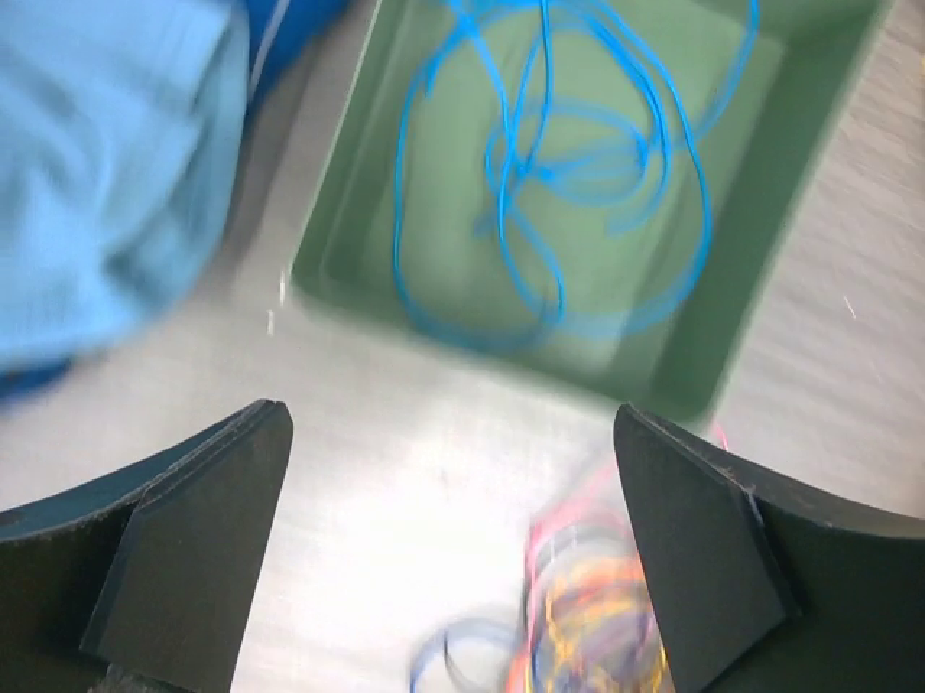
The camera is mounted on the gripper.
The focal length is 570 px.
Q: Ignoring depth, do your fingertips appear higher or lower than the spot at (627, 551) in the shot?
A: higher
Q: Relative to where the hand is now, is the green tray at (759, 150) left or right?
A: right
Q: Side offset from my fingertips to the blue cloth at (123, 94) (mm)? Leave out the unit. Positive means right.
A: -112
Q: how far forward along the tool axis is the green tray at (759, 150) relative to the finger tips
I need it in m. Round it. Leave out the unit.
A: 0.16
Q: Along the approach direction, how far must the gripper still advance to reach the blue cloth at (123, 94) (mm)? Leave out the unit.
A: 108
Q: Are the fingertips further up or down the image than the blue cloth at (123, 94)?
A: down
